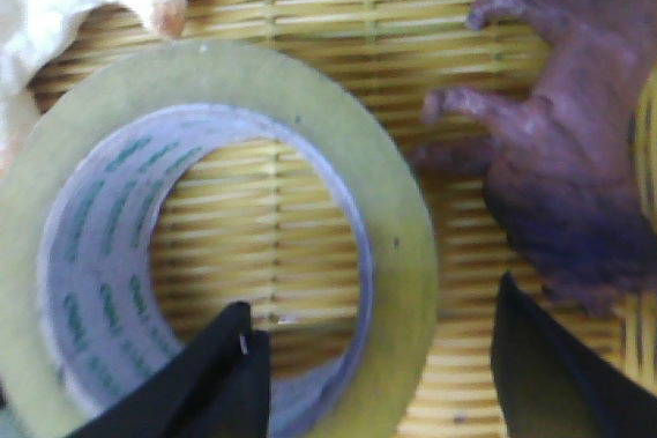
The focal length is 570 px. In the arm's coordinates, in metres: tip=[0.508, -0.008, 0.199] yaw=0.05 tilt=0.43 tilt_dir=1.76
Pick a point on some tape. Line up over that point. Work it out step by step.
Tape: pixel (83, 192)
Going straight down, the gripper lands at: (383, 328)
Error right in the picture ≈ -0.074 m
Error up in the picture ≈ 0.033 m
Picture right, in the arm's axes = (cos(yaw), sin(yaw)) = (cos(0.05), sin(0.05)) = (0.999, 0.050)
Picture up, in the arm's axes = (-sin(yaw), cos(yaw)) = (-0.050, 0.999)
Move = error right × picture right + error up × picture up = -0.074 × (0.999, 0.050) + 0.033 × (-0.050, 0.999) = (-0.076, 0.029) m
Target = tip + move = (0.508, -0.008) + (-0.076, 0.029) = (0.432, 0.021) m
Length of the move = √((-0.076)² + 0.029²) = 0.081 m
Already lined up (within 0.02 m)? 0.081 ≥ 0.02, so no
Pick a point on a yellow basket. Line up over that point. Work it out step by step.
Yellow basket: pixel (365, 0)
Going straight down, the gripper lands at: (383, 328)
Error right in the picture ≈ -0.006 m
Error up in the picture ≈ 0.095 m
Picture right, in the arm's axes = (cos(yaw), sin(yaw)) = (cos(0.05), sin(0.05)) = (0.999, 0.050)
Picture up, in the arm's axes = (-sin(yaw), cos(yaw)) = (-0.050, 0.999)
Move = error right × picture right + error up × picture up = -0.006 × (0.999, 0.050) + 0.095 × (-0.050, 0.999) = (-0.011, 0.095) m
Target = tip + move = (0.508, -0.008) + (-0.011, 0.095) = (0.497, 0.087) m
Length of the move = √((-0.011)² + 0.095²) = 0.096 m
Already lined up (within 0.02 m)? 0.096 ≥ 0.02, so no
